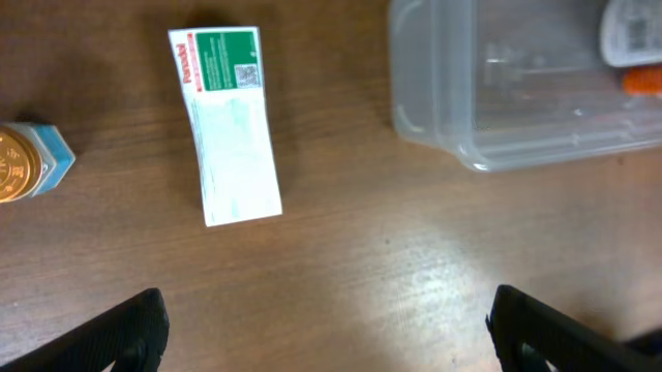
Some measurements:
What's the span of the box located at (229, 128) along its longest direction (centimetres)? 12.0 cm or so.
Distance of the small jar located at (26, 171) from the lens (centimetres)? Maybe 16.5 cm.
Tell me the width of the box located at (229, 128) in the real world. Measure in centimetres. About 4.5 cm.
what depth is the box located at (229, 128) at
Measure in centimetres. It's about 20.7 cm away.
